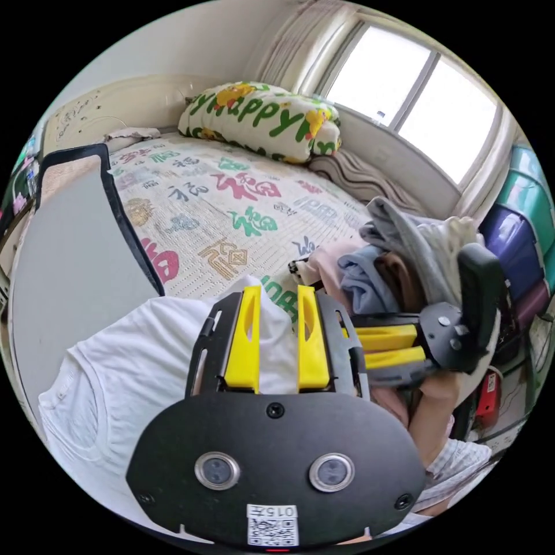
Question: Which has more distance from the camera: the spot at (x=297, y=280) or the spot at (x=180, y=380)?
Answer: The spot at (x=297, y=280)

Question: Between the spot at (x=263, y=192) and the spot at (x=180, y=380), what's the distance?
Answer: 50.5 cm

Question: Estimate the camera's range to the spot at (x=263, y=192).
Answer: 45.6 cm

Question: Along the viewing direction, how far away is the spot at (x=381, y=281)?
Answer: 18.9 cm

